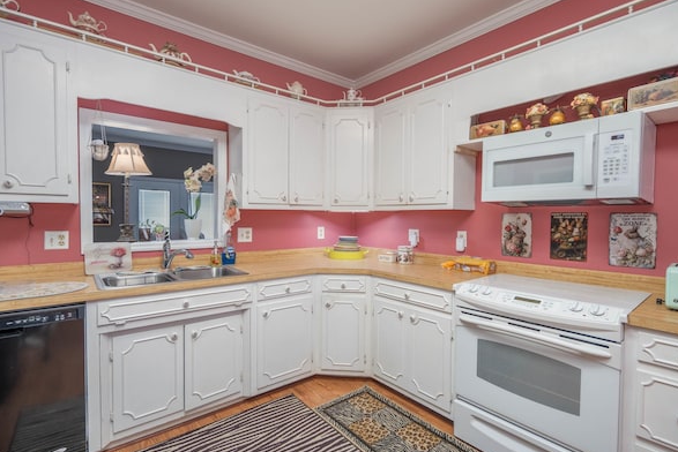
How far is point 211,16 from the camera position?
2518 mm

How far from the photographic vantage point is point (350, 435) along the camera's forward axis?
2.03m

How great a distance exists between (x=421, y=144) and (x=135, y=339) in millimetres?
2296

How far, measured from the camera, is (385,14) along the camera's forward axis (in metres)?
2.43

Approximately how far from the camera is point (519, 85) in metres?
2.02

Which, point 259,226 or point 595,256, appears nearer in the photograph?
point 595,256

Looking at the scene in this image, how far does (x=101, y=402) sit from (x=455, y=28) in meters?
3.41

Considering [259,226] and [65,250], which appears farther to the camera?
[259,226]

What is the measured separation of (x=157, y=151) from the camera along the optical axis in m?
2.58

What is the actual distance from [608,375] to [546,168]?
1060mm

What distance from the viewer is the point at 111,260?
2316 millimetres

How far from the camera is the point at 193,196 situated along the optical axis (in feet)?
9.09

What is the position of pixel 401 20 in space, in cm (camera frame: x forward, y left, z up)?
(250, -47, 155)

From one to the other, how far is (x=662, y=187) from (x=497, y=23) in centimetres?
157

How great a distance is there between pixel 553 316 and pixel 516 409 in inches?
22.2

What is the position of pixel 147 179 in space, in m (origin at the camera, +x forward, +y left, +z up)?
(2.56, 1.43, 0.35)

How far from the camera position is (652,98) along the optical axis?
1534 millimetres

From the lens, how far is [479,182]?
8.26 feet

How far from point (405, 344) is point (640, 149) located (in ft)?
5.68

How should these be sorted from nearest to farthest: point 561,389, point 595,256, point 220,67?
1. point 561,389
2. point 595,256
3. point 220,67

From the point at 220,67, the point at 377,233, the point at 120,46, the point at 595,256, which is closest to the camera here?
the point at 595,256

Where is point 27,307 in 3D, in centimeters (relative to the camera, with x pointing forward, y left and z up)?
(161, 144, -38)

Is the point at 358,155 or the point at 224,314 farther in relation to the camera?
the point at 358,155
